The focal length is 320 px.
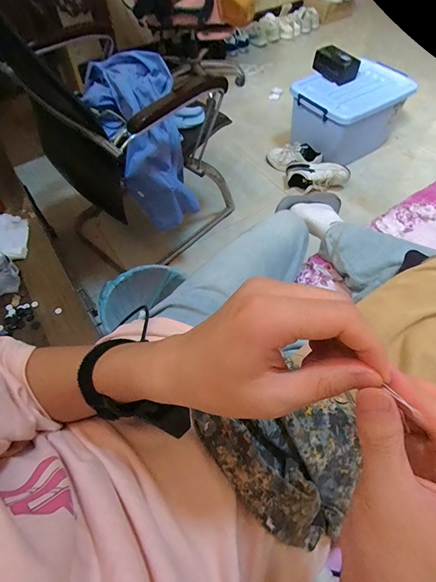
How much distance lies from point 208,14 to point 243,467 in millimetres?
1872

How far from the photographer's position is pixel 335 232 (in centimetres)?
71.2

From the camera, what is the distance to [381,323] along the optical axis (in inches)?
17.33

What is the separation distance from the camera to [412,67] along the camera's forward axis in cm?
201.9

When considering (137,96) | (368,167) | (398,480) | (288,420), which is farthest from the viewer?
(368,167)

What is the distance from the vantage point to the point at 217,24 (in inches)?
61.05

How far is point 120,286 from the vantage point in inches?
35.25

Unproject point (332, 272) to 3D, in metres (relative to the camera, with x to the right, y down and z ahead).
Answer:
(0.248, -0.039, 0.699)

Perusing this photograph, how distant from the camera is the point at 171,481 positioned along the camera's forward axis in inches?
11.67

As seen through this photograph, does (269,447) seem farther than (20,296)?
No

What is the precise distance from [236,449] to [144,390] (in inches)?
5.58

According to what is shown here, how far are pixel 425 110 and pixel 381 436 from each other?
7.298 feet

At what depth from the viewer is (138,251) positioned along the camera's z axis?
1.448 metres

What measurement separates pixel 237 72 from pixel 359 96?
0.875 meters

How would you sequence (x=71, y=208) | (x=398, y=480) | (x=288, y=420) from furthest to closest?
(x=71, y=208) → (x=288, y=420) → (x=398, y=480)

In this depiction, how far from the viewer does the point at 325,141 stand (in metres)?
1.416

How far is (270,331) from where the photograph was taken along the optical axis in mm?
158

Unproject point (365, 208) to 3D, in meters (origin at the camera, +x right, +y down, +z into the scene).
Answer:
(0.667, -0.370, 1.452)

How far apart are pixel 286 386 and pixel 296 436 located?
0.630ft

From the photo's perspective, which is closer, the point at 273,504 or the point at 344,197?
the point at 273,504

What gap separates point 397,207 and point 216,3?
4.467 ft

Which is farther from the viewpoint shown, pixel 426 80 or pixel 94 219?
pixel 426 80

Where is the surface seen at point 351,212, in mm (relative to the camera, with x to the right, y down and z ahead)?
(566, -334, 1366)
